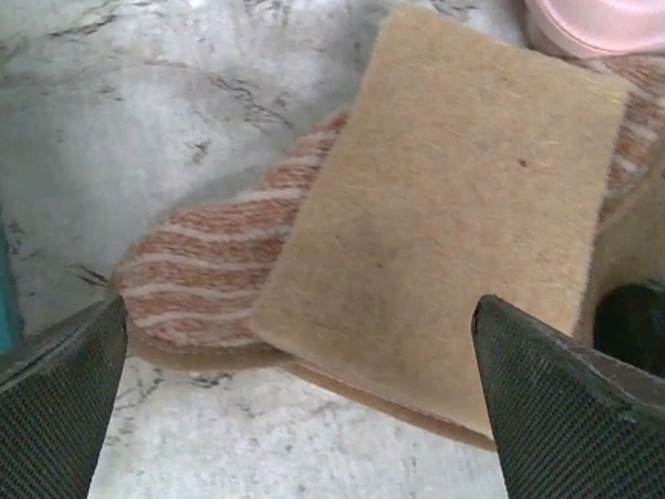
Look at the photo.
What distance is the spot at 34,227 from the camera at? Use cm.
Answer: 24 centimetres or so.
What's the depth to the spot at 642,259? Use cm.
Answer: Approximately 27 centimetres.
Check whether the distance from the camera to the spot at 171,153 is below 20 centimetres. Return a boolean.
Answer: false
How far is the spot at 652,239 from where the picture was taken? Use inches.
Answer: It's about 11 inches away.
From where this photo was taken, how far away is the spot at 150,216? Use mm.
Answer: 245 millimetres, roughly.
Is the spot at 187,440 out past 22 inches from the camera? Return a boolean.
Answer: false
